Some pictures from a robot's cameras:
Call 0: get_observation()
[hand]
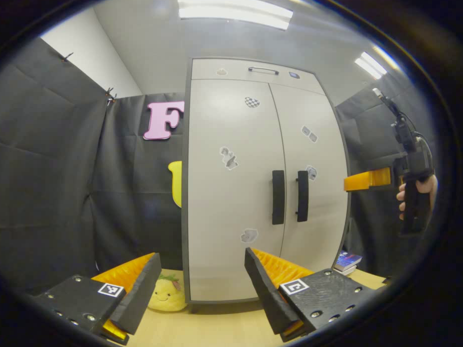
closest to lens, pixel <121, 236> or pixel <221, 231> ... Pixel <221, 231>.
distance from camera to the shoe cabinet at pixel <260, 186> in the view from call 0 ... 16.7 inches.
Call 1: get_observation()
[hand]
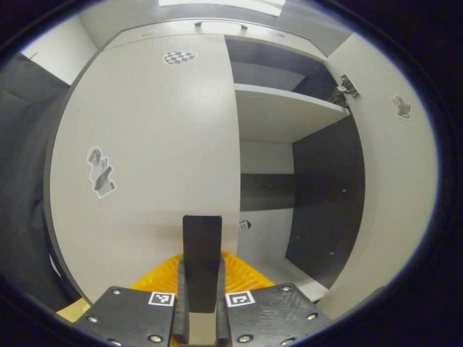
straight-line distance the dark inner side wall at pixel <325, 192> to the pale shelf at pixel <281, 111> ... 9.4 inches.
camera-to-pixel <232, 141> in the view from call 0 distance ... 16.6 inches.
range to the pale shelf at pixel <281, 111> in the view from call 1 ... 10.2 inches.
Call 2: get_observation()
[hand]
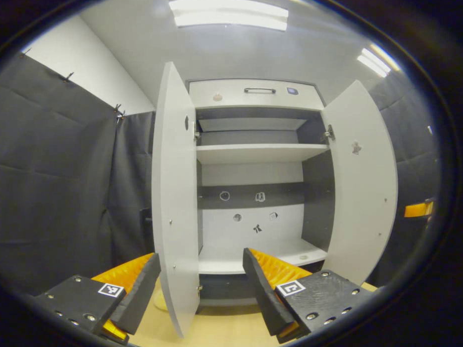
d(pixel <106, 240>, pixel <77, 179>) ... 20.0 inches.
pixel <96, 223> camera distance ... 28.2 inches.
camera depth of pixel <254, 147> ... 18.9 inches.
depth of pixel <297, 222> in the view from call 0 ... 17.1 inches.
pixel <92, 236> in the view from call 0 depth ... 22.7 inches.
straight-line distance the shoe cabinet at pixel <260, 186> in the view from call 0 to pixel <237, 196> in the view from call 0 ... 2.8 inches.
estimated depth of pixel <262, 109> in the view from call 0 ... 17.8 inches.
